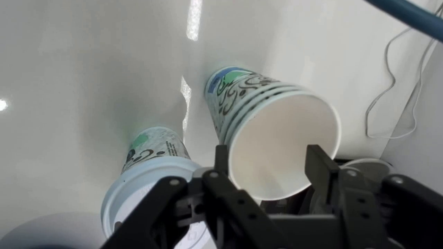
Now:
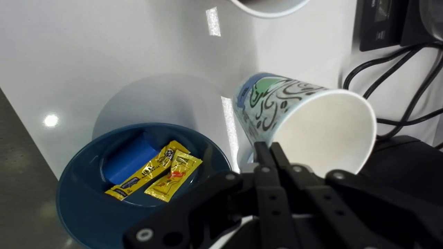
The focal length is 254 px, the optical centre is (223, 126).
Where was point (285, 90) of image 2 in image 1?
moved
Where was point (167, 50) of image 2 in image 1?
[90, 194]
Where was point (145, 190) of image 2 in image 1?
out of view
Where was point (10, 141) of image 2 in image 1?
out of view
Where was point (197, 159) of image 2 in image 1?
out of view
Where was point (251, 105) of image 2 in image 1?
moved
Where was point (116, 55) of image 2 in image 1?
[40, 192]
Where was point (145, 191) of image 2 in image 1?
out of view
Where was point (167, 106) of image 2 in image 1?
[78, 232]
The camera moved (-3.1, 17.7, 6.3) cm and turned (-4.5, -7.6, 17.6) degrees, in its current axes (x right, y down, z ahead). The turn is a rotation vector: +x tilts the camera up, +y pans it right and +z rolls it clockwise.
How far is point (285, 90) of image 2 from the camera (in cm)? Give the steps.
In image 1: it moved, so can't triangulate
Estimated depth ≈ 18.0 cm
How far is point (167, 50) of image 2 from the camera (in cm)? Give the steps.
In image 1: (90, 194)
Lens distortion: small
Without the rotation = (90, 194) rotated by (4.5, 7.6, -17.6) degrees = (154, 200)
Shift in y = 200 - 50 = 150 px
Pixels from centre = 200 - 126 = 74 px
Depth = (focal length · move down - pixels from centre · move ahead) / shift = (254 · 17.7 - 74 · 6.3) / 150 = (4495.8 - 466.2) / 150 = 4029.6 / 150 = 26.9 cm
